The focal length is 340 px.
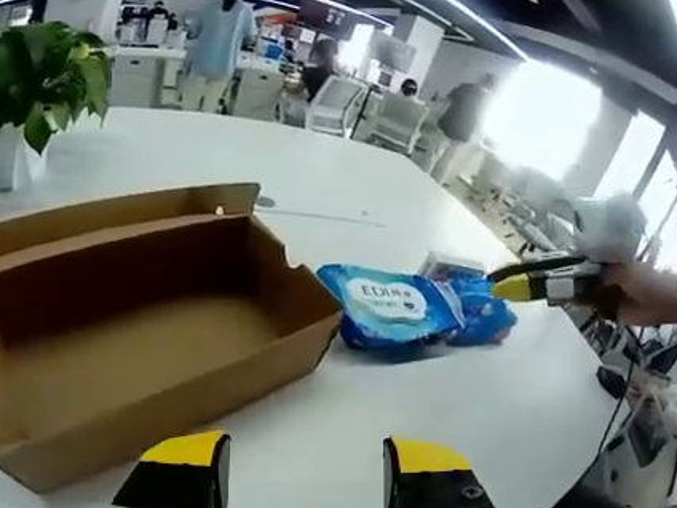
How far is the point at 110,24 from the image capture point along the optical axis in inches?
128.18

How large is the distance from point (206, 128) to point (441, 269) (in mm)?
706

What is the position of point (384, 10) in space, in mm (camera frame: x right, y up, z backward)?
(920, 4398, -4878)

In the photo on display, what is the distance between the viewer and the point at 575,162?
361.2cm

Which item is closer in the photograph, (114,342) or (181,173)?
(114,342)

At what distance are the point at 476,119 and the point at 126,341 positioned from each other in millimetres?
3444

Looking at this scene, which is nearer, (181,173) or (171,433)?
(171,433)

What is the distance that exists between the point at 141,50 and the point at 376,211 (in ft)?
11.01

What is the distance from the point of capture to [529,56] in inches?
153.61

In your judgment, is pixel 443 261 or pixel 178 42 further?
pixel 178 42

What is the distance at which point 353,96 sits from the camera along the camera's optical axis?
2611mm

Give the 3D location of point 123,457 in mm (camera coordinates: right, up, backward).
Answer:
(-157, -148, -177)

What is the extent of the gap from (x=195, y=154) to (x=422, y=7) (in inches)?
216.55

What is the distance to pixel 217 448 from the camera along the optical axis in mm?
84

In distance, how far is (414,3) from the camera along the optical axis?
13.851 ft

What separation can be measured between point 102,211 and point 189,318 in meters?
0.19

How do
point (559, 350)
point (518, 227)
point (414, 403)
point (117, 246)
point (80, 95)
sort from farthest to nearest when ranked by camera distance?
point (518, 227) → point (559, 350) → point (80, 95) → point (414, 403) → point (117, 246)

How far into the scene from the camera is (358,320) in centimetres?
35.8

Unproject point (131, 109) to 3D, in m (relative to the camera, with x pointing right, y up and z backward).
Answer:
(-0.609, 0.457, -0.814)

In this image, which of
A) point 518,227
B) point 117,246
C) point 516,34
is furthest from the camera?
point 516,34

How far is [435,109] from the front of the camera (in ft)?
10.24

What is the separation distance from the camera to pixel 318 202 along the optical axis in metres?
0.65

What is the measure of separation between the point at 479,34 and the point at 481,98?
2687 millimetres
